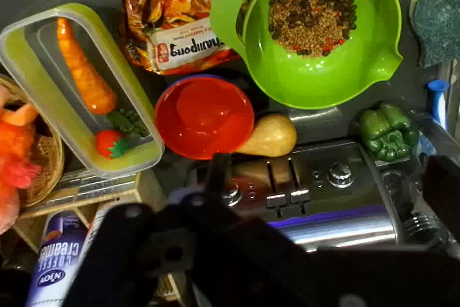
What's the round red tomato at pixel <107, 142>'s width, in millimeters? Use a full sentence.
A grasp on the round red tomato at pixel <107, 142> requires a jaw opening of about 39 millimeters.
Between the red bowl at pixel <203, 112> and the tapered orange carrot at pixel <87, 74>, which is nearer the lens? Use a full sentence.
Looking at the tapered orange carrot at pixel <87, 74> and the red bowl at pixel <203, 112>, the camera sits closer to the tapered orange carrot.
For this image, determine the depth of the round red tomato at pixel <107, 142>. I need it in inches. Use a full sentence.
From where the picture was taken, the round red tomato at pixel <107, 142> is about 20.6 inches away.
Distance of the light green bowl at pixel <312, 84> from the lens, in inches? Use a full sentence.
The light green bowl at pixel <312, 84> sits 20.1 inches from the camera.
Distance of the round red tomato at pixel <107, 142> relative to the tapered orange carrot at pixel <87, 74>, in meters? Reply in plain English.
Straight-line distance, the tapered orange carrot at pixel <87, 74> to the round red tomato at pixel <107, 142>: 0.107 meters.
